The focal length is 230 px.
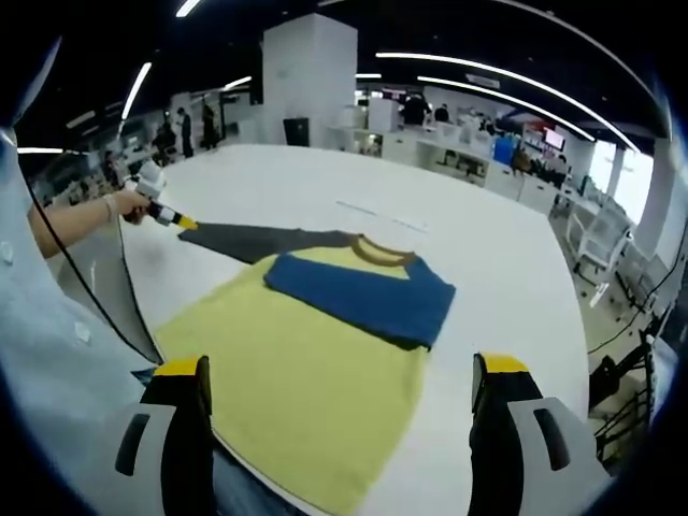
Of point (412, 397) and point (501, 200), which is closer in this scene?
point (412, 397)

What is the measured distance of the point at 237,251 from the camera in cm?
45.4

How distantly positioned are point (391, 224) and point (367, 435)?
47.1 centimetres

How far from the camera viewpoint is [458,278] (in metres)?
0.40

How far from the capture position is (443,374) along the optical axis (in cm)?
24.9

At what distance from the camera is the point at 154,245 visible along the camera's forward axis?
0.47m

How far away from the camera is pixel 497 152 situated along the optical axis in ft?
5.67

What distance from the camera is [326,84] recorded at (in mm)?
2468

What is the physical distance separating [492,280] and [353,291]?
0.970ft

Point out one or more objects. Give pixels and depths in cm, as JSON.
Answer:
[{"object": "white table", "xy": [484, 258], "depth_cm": 45.3}]

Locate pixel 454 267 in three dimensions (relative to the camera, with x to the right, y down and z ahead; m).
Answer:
(0.233, 0.017, 0.427)

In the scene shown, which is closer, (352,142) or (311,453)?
(311,453)

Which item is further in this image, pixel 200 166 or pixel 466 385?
pixel 200 166

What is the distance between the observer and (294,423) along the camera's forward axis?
20.2 cm

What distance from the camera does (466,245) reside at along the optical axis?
49.3cm

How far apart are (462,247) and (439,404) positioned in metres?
0.38

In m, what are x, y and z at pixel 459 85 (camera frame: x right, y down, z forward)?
(3.209, -4.673, 4.171)

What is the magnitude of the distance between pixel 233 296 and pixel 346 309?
0.19 metres
